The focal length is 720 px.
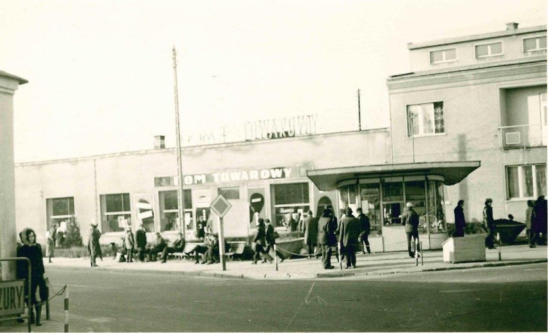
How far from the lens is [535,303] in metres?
11.6

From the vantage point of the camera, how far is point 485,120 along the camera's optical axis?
2847 centimetres

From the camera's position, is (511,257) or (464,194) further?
(464,194)

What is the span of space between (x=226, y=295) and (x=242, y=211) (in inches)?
474

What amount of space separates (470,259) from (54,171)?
89.4 ft

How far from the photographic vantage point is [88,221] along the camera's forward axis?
38.8 metres

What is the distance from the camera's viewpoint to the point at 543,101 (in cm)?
2688

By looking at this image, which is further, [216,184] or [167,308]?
[216,184]

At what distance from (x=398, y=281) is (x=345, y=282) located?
53.2 inches

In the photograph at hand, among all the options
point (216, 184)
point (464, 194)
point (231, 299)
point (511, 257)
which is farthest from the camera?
point (216, 184)

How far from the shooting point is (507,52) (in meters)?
29.6

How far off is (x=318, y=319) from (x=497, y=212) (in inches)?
714

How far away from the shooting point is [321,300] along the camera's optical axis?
13.5 meters

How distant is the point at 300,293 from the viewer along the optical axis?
14.8m

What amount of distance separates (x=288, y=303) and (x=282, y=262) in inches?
423

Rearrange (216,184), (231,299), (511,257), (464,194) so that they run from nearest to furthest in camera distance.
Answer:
(231,299) < (511,257) < (464,194) < (216,184)

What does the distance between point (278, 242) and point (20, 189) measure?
72.2 ft

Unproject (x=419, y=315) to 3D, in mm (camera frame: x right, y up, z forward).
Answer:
(2267, -2322, 11188)

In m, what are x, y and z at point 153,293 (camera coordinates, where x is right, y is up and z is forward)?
(-2.78, -2.92, 16.50)

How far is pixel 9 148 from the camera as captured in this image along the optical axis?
1211cm

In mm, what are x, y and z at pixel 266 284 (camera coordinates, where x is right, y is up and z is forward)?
(-181, -2880, 17516)

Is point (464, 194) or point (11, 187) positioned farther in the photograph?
point (464, 194)

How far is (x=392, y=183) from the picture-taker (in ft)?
79.8
